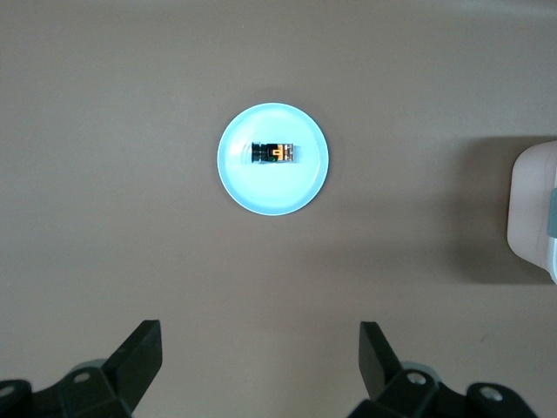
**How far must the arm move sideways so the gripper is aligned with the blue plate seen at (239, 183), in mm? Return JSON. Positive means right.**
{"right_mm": -62}

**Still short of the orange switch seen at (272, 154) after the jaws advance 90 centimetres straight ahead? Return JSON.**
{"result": false}

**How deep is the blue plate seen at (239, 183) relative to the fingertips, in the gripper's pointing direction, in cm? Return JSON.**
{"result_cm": 42.3}

